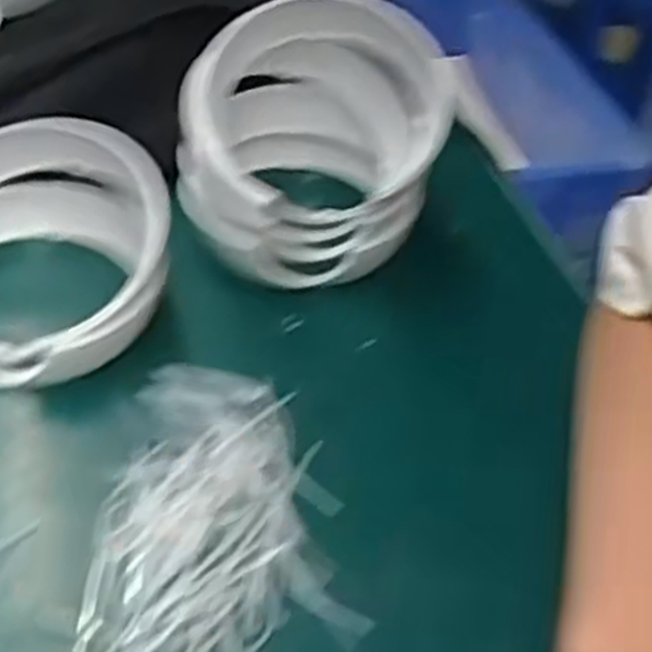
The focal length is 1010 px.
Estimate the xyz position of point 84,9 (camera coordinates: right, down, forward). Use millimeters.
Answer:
(-135, -177, 549)

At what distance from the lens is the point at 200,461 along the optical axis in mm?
404

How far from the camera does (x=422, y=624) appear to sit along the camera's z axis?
0.36 meters

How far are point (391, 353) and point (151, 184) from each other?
137 mm

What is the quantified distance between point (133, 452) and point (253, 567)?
0.249 ft

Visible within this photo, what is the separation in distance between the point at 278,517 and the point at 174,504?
0.04 m

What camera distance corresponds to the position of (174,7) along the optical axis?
1.795 ft

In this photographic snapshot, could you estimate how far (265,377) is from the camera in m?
0.45

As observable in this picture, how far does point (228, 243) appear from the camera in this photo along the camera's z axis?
47.9 cm

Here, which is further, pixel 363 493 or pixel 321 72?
pixel 321 72

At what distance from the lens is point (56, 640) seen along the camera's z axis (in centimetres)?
34.9

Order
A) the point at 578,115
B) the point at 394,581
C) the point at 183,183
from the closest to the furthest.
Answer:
the point at 394,581, the point at 183,183, the point at 578,115

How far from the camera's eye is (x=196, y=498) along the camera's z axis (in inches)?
15.50

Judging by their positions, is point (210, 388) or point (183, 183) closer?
point (210, 388)

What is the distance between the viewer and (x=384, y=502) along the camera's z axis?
409 millimetres

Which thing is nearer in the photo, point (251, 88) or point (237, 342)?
point (237, 342)

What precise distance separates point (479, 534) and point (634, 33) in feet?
5.24

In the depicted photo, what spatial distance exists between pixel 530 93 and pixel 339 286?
78.7 cm

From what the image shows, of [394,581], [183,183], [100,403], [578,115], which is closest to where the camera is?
[394,581]

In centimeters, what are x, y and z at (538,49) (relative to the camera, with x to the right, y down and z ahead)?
(24.7, -32.1, 117.2)

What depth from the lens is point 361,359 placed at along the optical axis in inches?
18.37

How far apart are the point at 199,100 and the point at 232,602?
0.782 ft

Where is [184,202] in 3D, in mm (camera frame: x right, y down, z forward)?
(-69, -61, 491)
